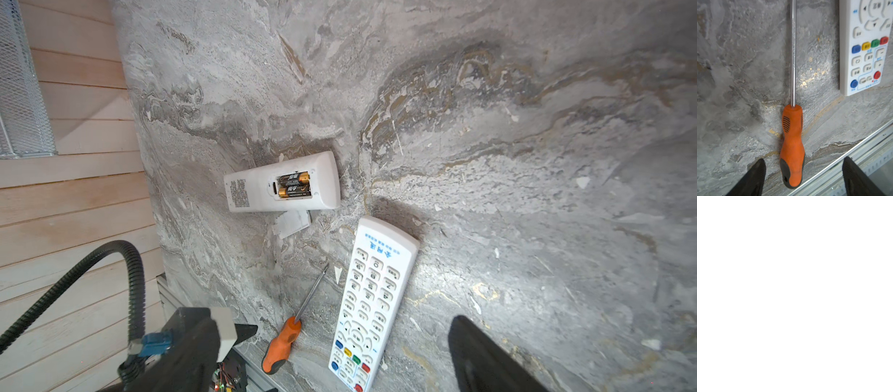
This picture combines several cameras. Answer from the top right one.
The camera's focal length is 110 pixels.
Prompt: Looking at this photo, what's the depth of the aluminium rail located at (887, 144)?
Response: Approximately 23.8 cm

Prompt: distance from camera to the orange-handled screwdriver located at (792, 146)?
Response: Approximately 11.5 cm

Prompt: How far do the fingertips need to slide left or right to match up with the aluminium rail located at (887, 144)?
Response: Right: 18.5 cm

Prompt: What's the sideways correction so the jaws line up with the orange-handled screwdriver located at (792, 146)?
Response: Left: 1.1 cm

